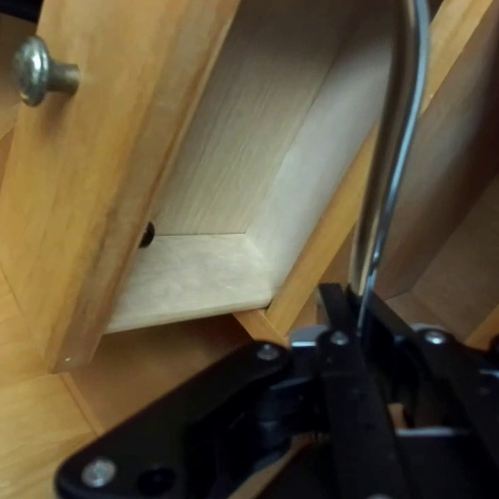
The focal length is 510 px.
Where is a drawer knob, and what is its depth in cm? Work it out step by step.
Pixel: (44, 75)
Endpoints: (34, 36), (51, 90)
Apparent size = √((51 - 34)² + (90 - 36)²) = 57 px
Actual size ≈ 1.7 cm
Distance = focal length · actual size / apparent size = 510 · 1.7 / 57 = 15.2 cm
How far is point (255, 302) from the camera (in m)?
0.275
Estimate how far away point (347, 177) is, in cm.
23.6
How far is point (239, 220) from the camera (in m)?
0.312
